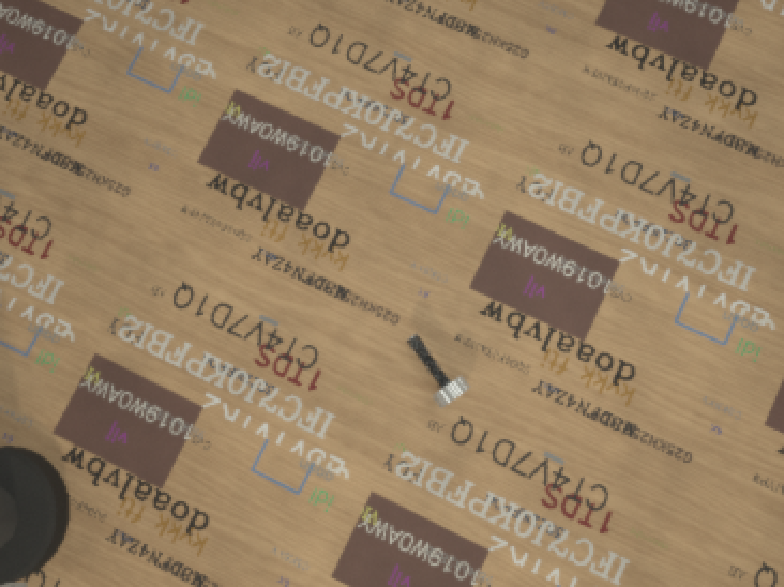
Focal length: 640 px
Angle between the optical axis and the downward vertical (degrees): 11
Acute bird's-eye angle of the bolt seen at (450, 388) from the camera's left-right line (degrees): 54
